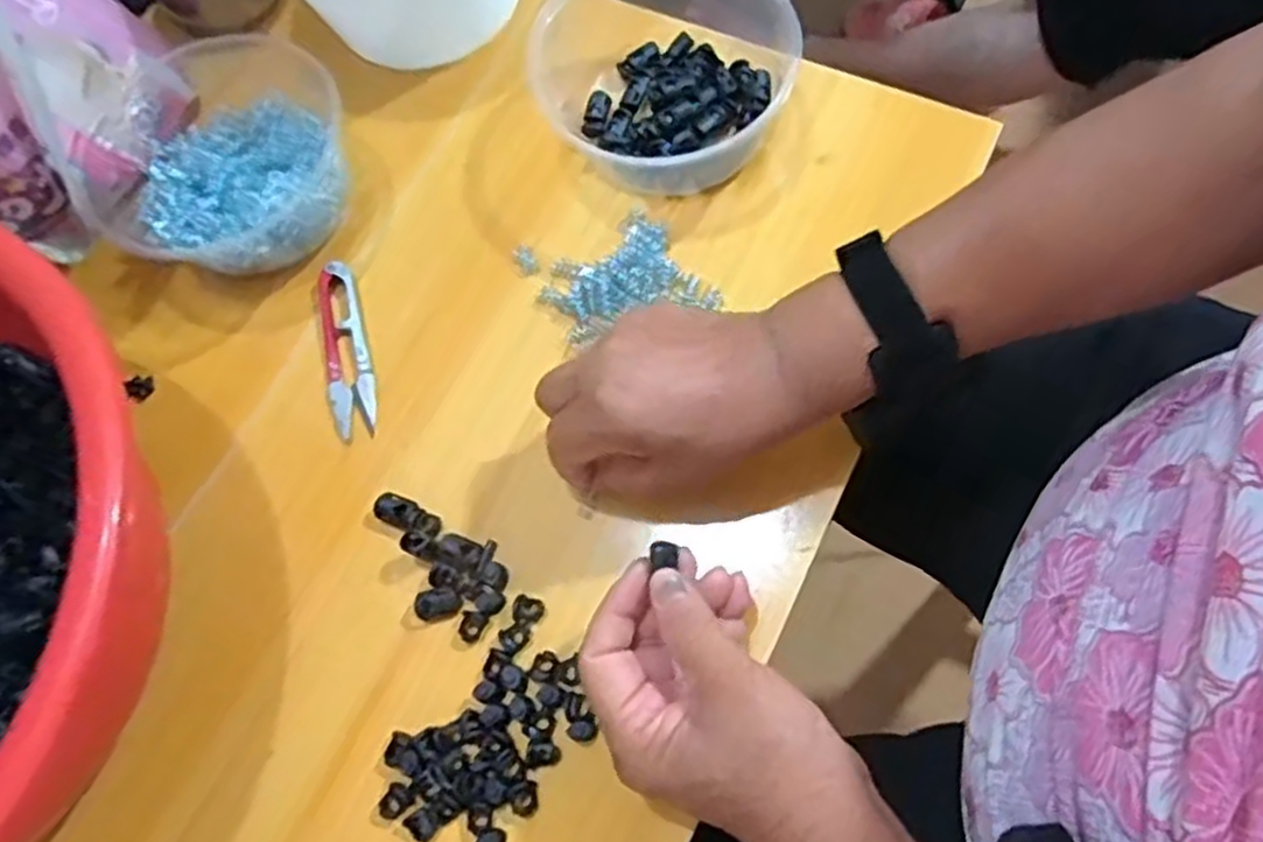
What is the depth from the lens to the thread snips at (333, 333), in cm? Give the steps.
Edge pixels: (333, 260), (351, 441)
Real span across the view ≈ 9.7 cm
Apparent span = √((351 − 333)² + (441 − 260)²) = 182 px
Focal length ≈ 840 px
Depth = focal length × real span ÷ apparent span = 840 × 9.7 ÷ 182 = 44.8 cm
